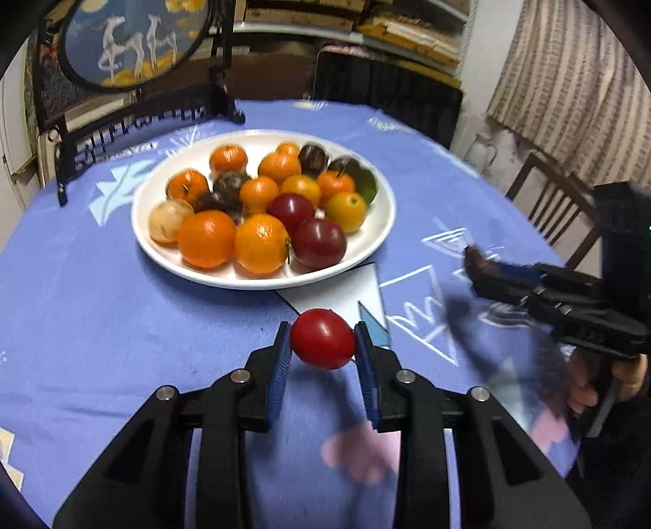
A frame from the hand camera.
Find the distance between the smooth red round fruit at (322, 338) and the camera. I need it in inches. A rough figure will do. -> Its depth is about 4 in.
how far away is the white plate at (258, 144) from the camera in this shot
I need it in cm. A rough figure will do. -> Approximately 30 cm.
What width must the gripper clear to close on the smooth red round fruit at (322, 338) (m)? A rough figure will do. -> I'd put it at 0.03 m.
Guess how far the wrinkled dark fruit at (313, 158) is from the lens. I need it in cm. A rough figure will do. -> I'd estimate 26 cm.
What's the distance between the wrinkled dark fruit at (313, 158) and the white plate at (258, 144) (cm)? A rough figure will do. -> roughly 10 cm
